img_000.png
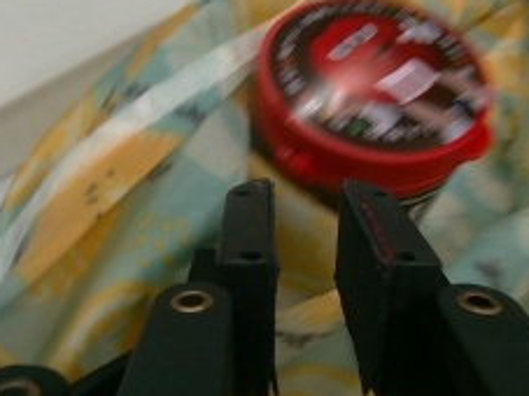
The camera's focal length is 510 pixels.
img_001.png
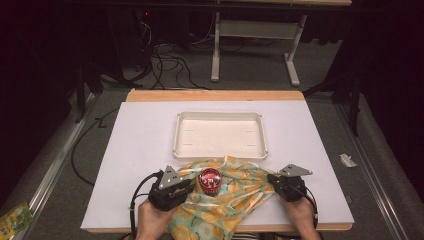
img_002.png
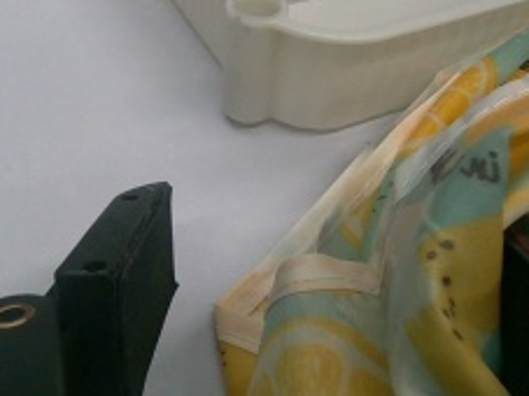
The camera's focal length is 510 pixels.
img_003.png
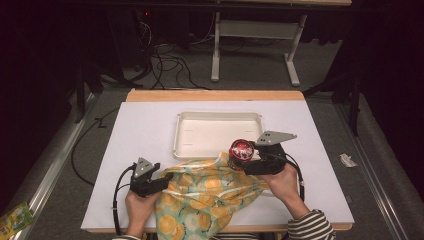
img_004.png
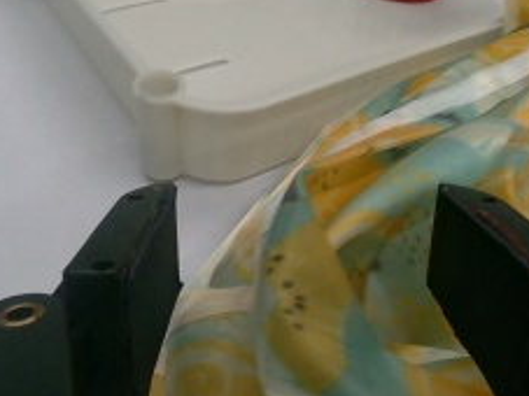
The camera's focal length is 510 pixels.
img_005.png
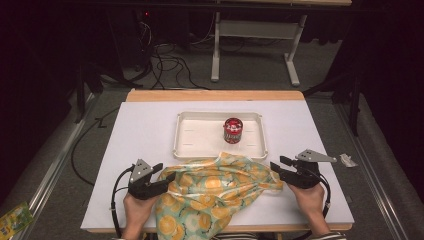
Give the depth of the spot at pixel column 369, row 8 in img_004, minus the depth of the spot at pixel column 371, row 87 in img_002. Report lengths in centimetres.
14.4
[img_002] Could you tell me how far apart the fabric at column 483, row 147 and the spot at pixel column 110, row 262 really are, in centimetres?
5.5
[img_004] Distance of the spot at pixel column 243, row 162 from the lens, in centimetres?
17.9
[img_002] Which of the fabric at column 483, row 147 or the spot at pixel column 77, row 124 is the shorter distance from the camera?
fabric at column 483, row 147
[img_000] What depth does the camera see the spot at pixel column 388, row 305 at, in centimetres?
7.4
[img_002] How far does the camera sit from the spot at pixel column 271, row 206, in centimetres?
14.1
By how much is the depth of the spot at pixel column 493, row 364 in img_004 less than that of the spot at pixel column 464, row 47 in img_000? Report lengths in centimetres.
6.1
